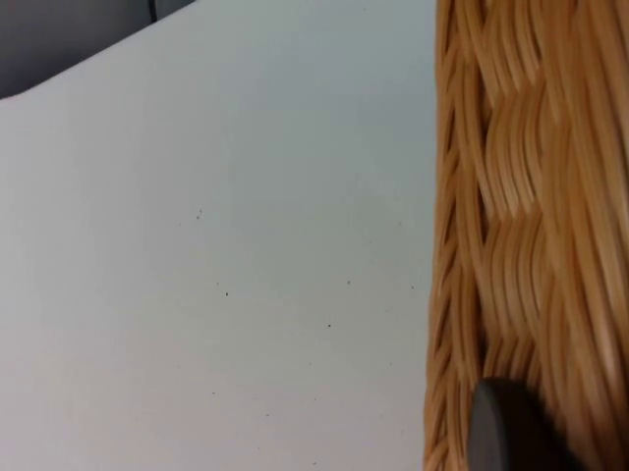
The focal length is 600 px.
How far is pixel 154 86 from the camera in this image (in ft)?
0.985

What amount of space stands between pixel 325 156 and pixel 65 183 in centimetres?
12.4

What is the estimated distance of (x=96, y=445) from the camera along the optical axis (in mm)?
258

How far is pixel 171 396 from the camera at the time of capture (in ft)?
0.876

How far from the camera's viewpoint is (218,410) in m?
0.269

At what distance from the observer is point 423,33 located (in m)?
0.331

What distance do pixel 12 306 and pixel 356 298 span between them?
154mm

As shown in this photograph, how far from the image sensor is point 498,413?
3.97 inches

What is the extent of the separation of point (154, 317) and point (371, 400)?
0.106 metres

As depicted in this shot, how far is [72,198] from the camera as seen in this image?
0.923ft

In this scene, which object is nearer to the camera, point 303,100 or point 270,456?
point 270,456

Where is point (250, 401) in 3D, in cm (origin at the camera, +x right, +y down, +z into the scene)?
(-3.1, 7.0, 27.1)

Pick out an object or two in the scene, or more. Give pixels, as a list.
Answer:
- wicker wall [531,226]

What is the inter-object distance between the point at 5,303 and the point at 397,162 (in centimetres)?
19.5

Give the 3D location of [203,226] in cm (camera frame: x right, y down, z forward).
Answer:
(-5.4, -1.0, 28.7)

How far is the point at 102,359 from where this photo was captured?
0.874 feet

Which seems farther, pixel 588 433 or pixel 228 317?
pixel 228 317
